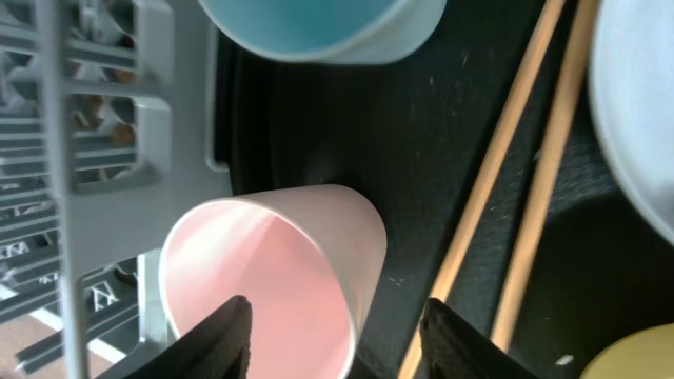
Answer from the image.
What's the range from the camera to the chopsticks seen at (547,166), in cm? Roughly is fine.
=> 14 centimetres
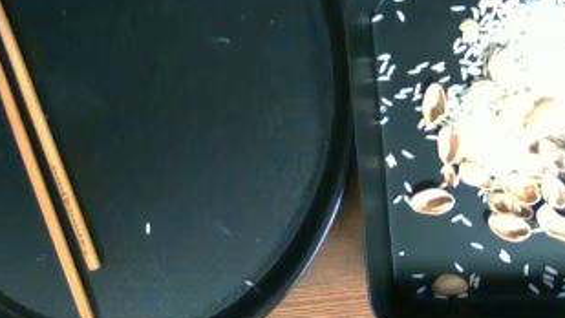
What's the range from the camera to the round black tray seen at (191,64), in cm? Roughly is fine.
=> 35 centimetres
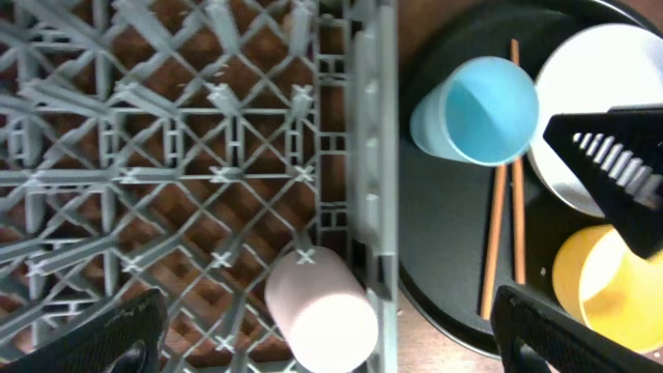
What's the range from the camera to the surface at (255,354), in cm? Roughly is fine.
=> 30 centimetres
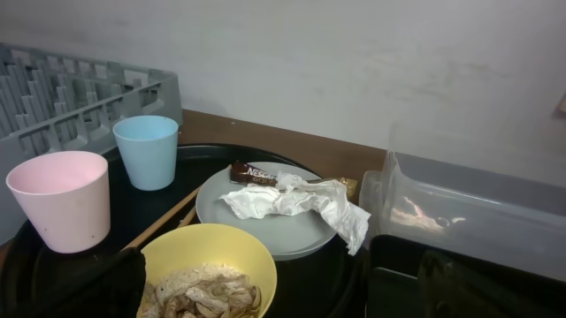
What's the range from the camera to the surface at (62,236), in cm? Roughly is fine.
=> 27 centimetres
